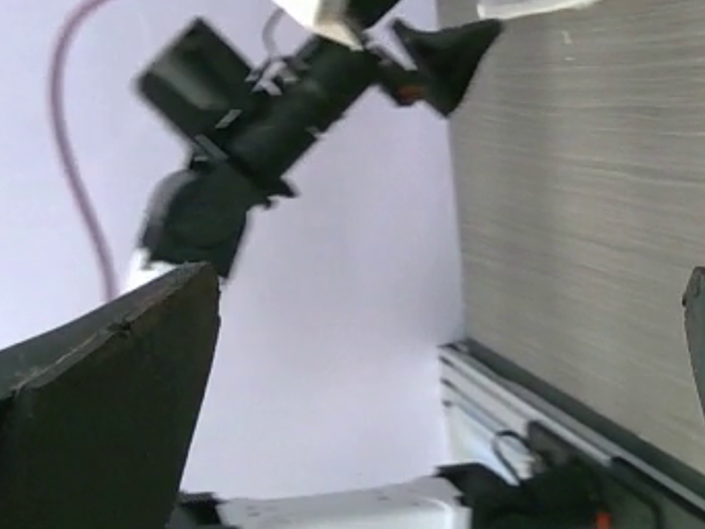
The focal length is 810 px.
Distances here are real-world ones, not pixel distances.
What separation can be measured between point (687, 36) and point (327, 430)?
65.8 centimetres

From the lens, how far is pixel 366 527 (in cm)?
64.6

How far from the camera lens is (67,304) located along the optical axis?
87.1 cm

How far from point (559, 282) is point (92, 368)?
0.67 metres

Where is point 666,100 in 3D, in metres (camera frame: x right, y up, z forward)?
(0.223, 0.116, 0.545)

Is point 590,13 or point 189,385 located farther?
point 590,13

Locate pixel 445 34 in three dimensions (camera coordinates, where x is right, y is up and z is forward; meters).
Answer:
(0.065, 0.161, 0.553)

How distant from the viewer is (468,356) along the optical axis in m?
0.98

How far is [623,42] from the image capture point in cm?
57.5

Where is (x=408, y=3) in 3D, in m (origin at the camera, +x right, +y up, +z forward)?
(0.064, 0.304, 0.918)

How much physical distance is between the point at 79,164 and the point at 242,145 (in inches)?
13.42

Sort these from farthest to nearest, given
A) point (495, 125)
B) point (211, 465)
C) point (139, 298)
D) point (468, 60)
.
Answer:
point (211, 465) → point (495, 125) → point (468, 60) → point (139, 298)

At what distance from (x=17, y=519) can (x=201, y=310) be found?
0.192 ft

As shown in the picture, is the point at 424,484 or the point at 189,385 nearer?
the point at 189,385

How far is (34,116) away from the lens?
821 mm

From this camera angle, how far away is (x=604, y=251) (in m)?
0.66

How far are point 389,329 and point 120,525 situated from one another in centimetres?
89.8

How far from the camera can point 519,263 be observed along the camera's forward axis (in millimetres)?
796

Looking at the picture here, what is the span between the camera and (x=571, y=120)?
2.170 ft

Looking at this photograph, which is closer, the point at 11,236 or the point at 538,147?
the point at 538,147

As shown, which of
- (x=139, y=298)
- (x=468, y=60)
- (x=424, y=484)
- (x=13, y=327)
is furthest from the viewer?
(x=13, y=327)

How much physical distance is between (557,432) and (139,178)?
494 millimetres

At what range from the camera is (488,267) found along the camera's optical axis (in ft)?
2.83
